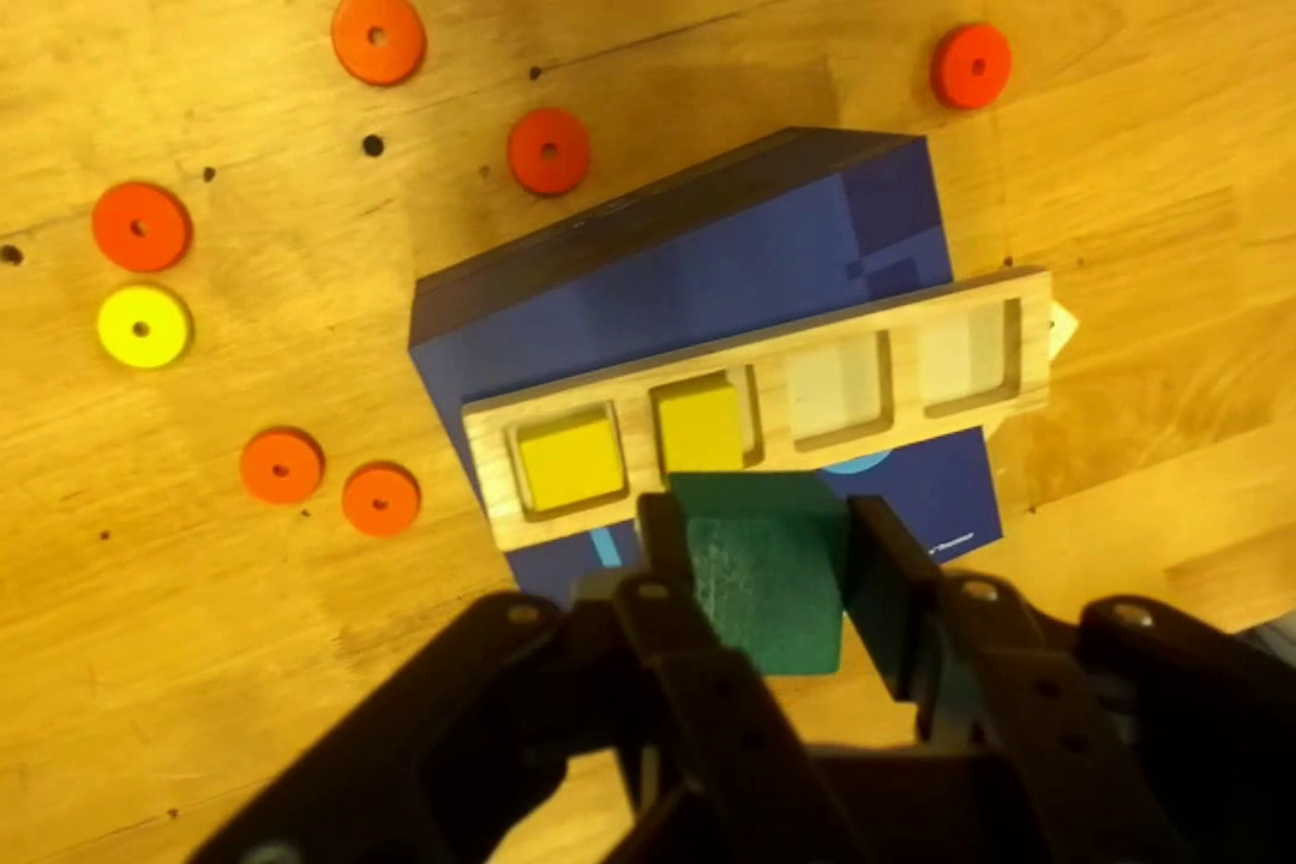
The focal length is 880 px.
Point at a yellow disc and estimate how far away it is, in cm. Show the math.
Location: (142, 319)
Opposite edges: (144, 285), (144, 367)
Size in the image = 367 - 285 = 82 px
Actual size: about 3.6 cm
Distance = focal length * actual size / size in the image = 880 * 3.6 / 82 = 38.6 cm
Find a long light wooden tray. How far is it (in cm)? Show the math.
Location: (1012, 295)
Opposite edges: (477, 480), (1048, 331)
Size in the image = sqrt((1048 - 477)^2 + (480 - 331)^2) = 590 px
Actual size: about 21.3 cm
Distance = focal length * actual size / size in the image = 880 * 21.3 / 590 = 31.8 cm
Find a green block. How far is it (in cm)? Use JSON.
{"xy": [766, 532], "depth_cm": 16.3}
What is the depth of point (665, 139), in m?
0.405
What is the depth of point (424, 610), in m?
0.467
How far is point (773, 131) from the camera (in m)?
0.412
